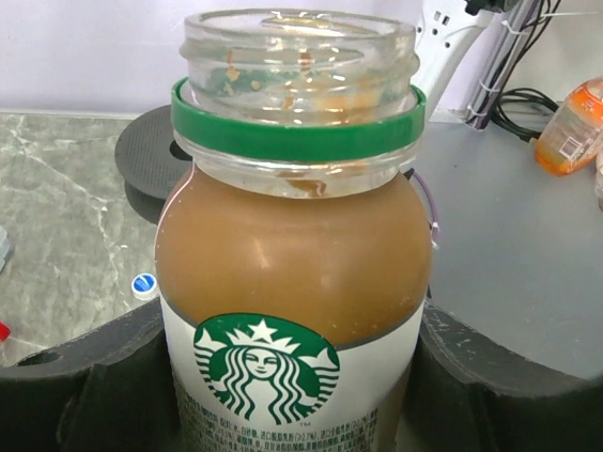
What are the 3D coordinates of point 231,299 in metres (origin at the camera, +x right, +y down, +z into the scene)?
(-0.010, 0.011, 0.070)

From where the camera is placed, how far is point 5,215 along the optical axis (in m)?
0.64

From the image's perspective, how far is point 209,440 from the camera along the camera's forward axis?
90mm

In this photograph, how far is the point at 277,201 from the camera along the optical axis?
2.68 inches

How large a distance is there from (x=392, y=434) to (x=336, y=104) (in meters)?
0.07

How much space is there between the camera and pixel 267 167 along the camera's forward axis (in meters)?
0.06

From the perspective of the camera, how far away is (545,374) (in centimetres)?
7.0

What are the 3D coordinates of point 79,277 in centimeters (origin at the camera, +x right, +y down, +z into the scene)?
(-27.9, 6.4, 59.1)

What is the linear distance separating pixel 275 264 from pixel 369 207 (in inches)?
0.68

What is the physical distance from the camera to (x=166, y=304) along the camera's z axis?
83 mm

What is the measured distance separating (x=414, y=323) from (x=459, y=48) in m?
0.44

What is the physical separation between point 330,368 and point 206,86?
47 millimetres

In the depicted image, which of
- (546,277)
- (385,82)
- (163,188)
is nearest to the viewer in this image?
(385,82)

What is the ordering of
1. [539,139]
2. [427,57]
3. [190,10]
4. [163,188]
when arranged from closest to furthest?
[427,57] → [163,188] → [190,10] → [539,139]

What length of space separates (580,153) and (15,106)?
963 mm

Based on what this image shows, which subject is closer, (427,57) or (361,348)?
(361,348)

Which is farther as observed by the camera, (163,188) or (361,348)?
(163,188)

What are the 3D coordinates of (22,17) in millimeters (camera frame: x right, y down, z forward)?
(-414, -311, 696)

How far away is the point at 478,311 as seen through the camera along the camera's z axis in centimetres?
60.5

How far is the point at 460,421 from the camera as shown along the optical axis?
0.07 metres

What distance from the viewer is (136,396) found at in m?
0.08

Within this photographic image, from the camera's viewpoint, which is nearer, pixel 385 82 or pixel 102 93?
pixel 385 82

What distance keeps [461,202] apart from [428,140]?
147 mm
